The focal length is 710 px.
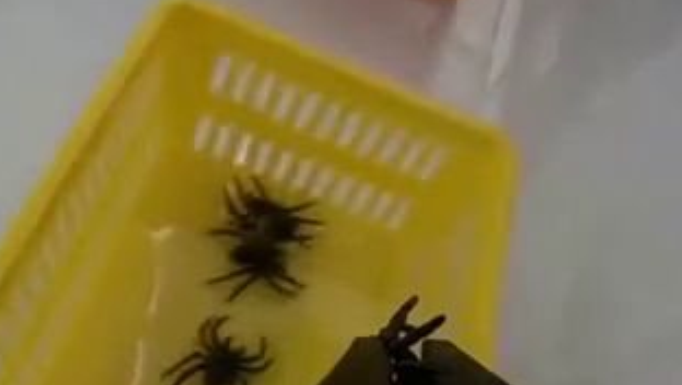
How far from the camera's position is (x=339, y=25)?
0.302 metres

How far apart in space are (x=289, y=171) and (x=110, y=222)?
6.2 centimetres

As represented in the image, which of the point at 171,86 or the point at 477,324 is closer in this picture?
the point at 477,324

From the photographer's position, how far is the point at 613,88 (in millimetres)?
340

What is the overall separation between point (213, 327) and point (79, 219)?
0.168 feet

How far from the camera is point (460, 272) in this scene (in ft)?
0.663

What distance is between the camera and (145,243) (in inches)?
8.45

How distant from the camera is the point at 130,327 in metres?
0.200

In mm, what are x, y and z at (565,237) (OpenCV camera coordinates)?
(88, 18, 279)

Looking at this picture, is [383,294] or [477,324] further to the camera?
[383,294]

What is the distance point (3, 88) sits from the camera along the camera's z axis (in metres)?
0.234

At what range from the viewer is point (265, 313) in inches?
8.50

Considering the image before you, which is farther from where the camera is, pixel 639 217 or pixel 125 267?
pixel 639 217

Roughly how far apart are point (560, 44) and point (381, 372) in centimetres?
29.0

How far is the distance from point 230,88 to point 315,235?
0.181 feet

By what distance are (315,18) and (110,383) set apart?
0.174 meters

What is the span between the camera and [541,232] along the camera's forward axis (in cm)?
27.6

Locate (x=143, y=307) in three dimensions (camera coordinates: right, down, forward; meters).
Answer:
(-0.058, 0.034, 0.204)

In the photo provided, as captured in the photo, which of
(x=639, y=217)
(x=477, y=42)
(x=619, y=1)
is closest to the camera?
(x=639, y=217)

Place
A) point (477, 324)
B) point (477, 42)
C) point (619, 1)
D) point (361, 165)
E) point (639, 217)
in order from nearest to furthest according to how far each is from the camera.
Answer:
point (477, 324) → point (361, 165) → point (639, 217) → point (477, 42) → point (619, 1)

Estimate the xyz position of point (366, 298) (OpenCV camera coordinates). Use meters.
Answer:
(0.008, 0.035, 0.231)

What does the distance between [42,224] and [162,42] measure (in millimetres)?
67

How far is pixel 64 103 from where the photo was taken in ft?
0.781
